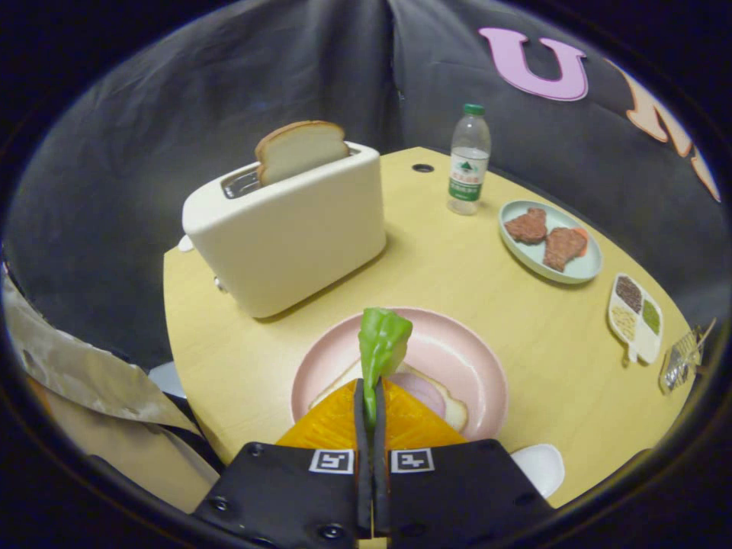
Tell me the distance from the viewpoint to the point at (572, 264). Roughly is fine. About 0.31 m.
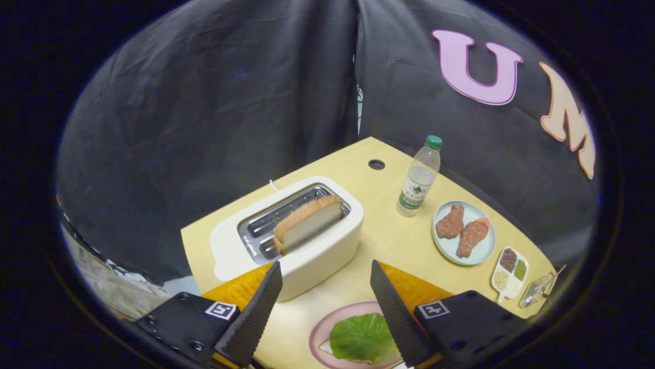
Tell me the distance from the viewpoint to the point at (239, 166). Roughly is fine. About 0.64 m.
